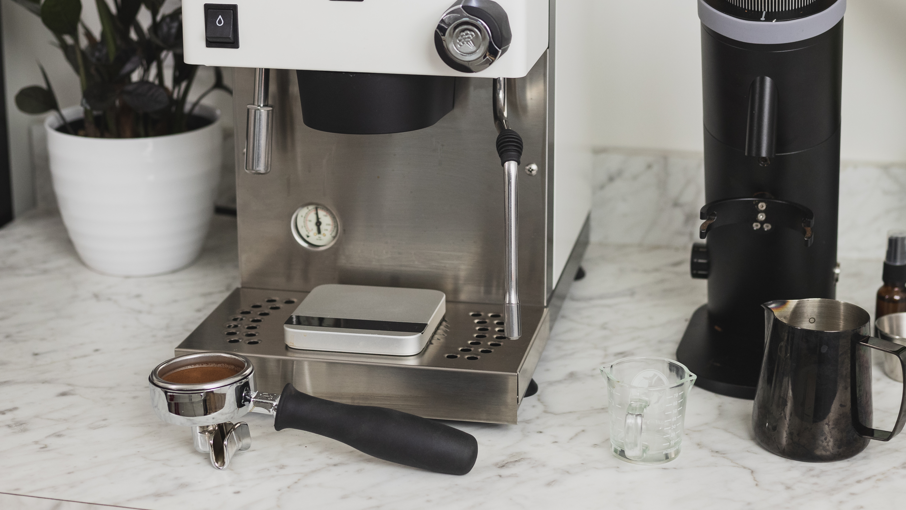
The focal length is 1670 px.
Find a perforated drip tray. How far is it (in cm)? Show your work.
Location: (386, 382)
Edges: (183, 340), (531, 375)
Span in pixels = sqrt((531 - 183)^2 + (375 - 340)^2) = 350 px
Physical span: about 24.1 cm
Depth = focal length * physical span / span in pixels = 1670 * 24.1 / 350 = 115.0 cm
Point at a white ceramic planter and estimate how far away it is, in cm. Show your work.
Location: (135, 196)
Edges: (55, 193), (213, 196)
Span in pixels = sqrt((213 - 55)^2 + (196 - 193)^2) = 158 px
Physical span: about 13.2 cm
Depth = focal length * physical span / span in pixels = 1670 * 13.2 / 158 = 139.5 cm
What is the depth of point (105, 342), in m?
1.283
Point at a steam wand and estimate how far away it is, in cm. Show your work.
Location: (511, 167)
Edges: (502, 77), (514, 339)
Span in pixels = sqrt((514 - 502)^2 + (339 - 77)^2) = 262 px
Physical span: about 17.2 cm
Depth = focal length * physical span / span in pixels = 1670 * 17.2 / 262 = 109.6 cm
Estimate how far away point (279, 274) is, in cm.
126.9
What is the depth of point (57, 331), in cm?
130.5
